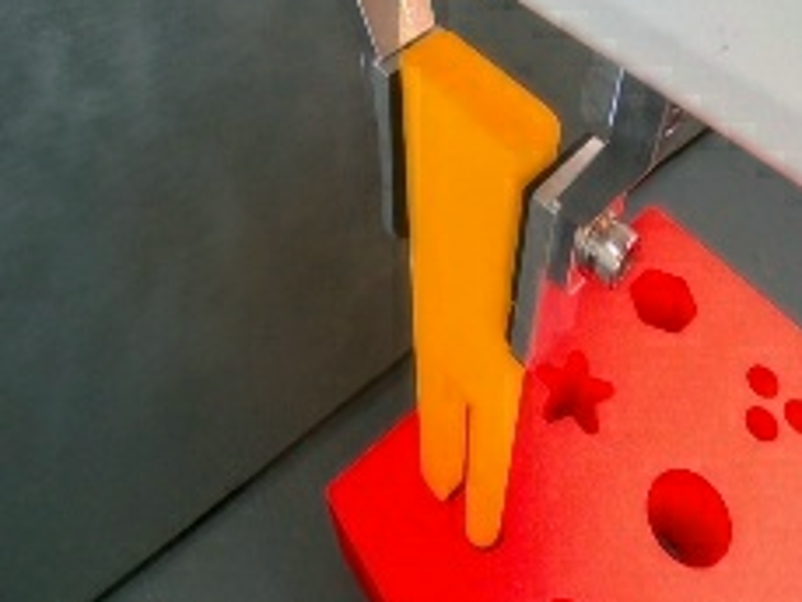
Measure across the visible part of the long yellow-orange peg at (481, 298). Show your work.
Real size ≈ 14.6 cm
Opposite edges: (481, 57), (481, 544)
Apparent size = 544 - 57 = 487 px
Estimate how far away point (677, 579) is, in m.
0.222
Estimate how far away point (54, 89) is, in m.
0.243
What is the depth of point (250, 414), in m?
0.293
